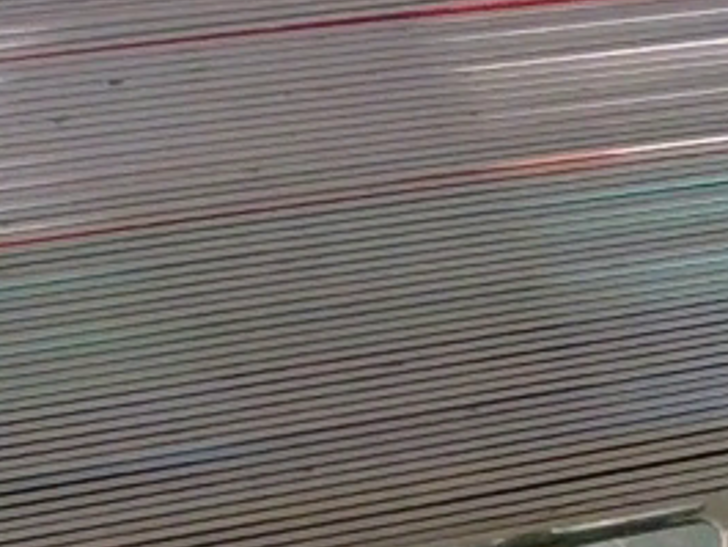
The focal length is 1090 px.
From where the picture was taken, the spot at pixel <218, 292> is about 8.4cm away.
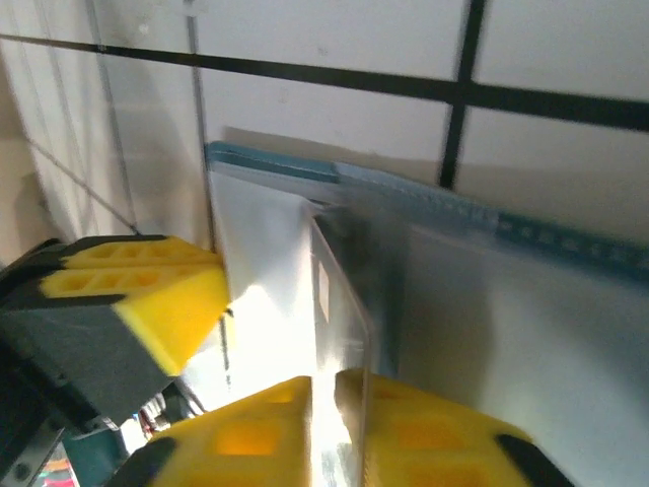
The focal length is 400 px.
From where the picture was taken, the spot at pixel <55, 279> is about 14.3cm away.
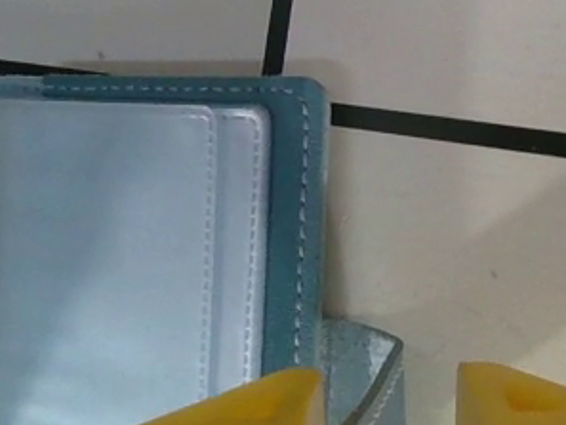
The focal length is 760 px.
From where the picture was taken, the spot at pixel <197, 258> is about 13.2cm away.
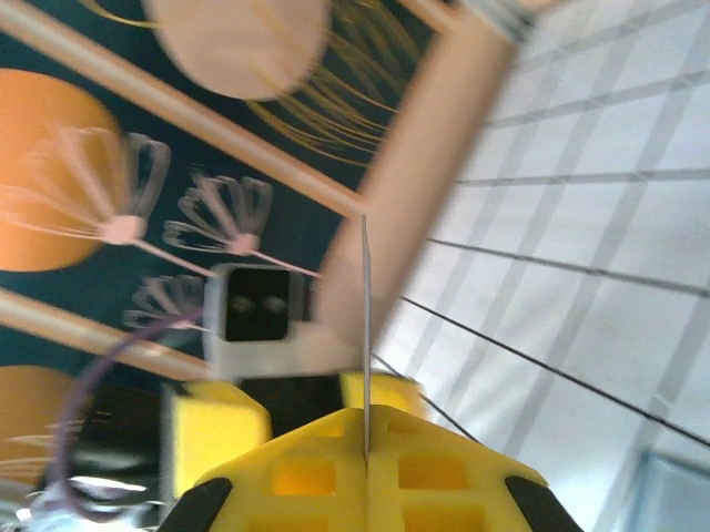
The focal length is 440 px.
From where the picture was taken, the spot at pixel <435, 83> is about 74.2cm away.
